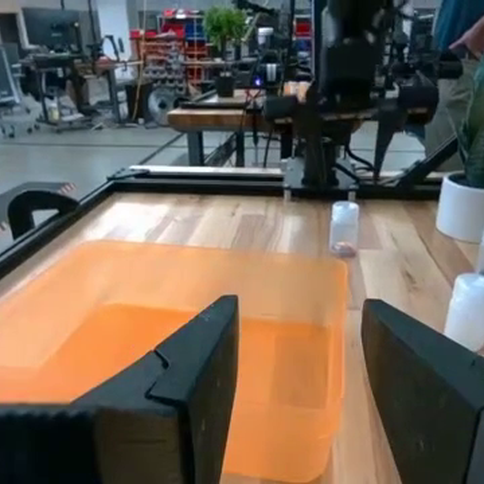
TCP lateral offset to the bottle at (473,293) - right by 0.158 m
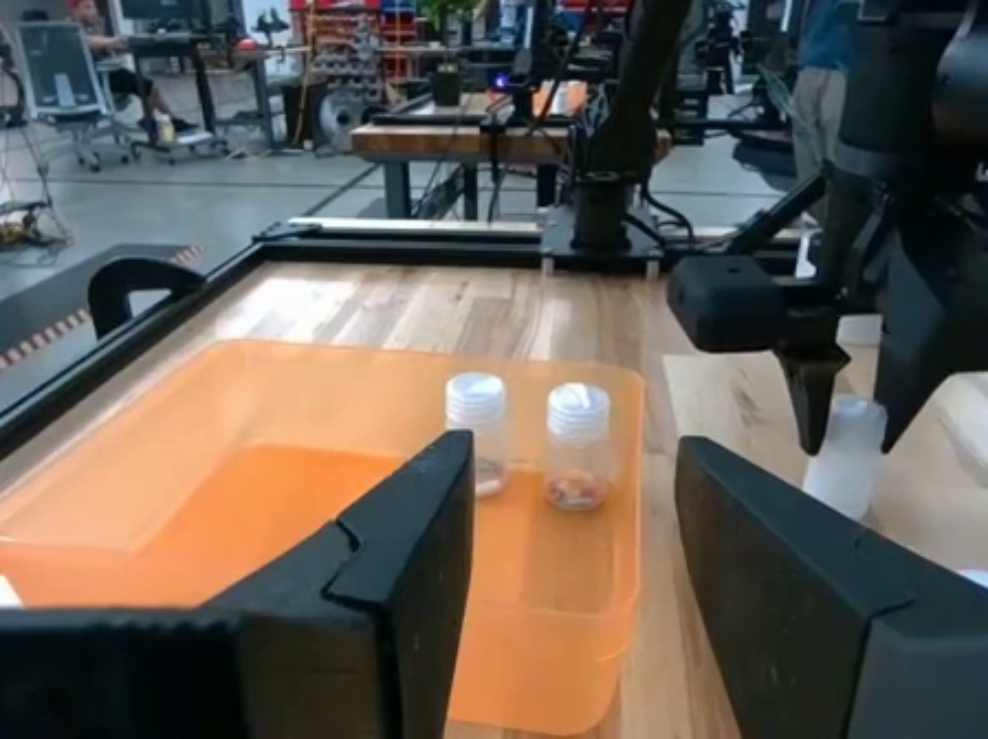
TCP lateral offset to the small whitish pill bottle at (474,388) - left by 0.036 m
